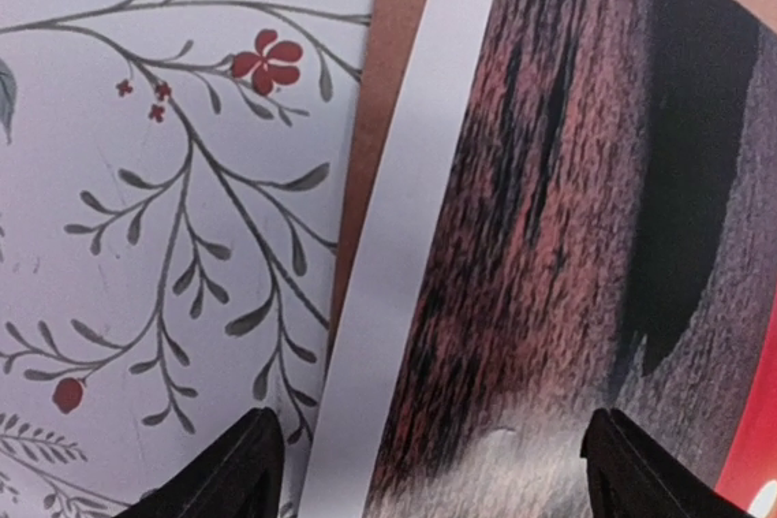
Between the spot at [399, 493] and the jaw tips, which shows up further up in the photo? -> The jaw tips are further up in the photo.
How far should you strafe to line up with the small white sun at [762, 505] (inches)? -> Something like 5.9 inches to the right.
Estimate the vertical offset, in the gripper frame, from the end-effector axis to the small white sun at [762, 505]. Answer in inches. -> It's 4.0 inches down.
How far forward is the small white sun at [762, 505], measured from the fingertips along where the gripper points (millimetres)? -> Close to 9 millimetres.
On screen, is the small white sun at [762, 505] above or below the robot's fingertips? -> The small white sun at [762, 505] appears below the robot's fingertips in the photo.
